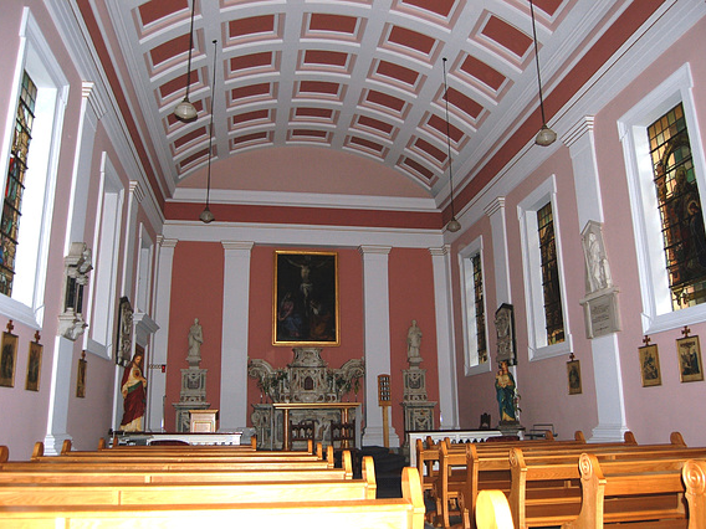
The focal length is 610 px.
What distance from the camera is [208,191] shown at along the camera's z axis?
1454cm

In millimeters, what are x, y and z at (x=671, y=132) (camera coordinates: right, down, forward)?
(3968, -1648, 7595)

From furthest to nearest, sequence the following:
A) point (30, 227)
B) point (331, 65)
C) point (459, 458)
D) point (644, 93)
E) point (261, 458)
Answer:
point (331, 65), point (644, 93), point (30, 227), point (459, 458), point (261, 458)

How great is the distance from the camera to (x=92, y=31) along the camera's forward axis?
7795mm

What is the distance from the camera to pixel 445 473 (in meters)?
5.48

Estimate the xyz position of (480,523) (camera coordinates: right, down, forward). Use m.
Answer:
(0.36, 0.74, 1.74)

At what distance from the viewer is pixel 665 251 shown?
762cm

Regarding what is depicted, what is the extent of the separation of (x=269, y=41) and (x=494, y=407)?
8238mm

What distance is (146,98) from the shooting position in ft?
35.1

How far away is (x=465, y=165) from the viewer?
533 inches

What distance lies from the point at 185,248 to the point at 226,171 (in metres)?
2.19

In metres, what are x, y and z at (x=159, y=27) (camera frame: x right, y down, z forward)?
(-3.03, -3.71, 9.52)

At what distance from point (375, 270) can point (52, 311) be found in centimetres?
905

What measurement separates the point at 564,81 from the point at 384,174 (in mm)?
6881

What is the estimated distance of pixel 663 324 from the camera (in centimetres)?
723

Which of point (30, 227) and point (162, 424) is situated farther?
point (162, 424)

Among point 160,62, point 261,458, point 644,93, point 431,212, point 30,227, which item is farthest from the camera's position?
point 431,212

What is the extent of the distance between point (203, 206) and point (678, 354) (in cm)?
1110

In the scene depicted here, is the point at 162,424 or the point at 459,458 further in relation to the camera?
the point at 162,424

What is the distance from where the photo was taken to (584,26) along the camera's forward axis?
863 cm

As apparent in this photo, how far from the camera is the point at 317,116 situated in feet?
46.8

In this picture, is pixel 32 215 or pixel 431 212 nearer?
pixel 32 215

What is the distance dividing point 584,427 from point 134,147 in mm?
8636
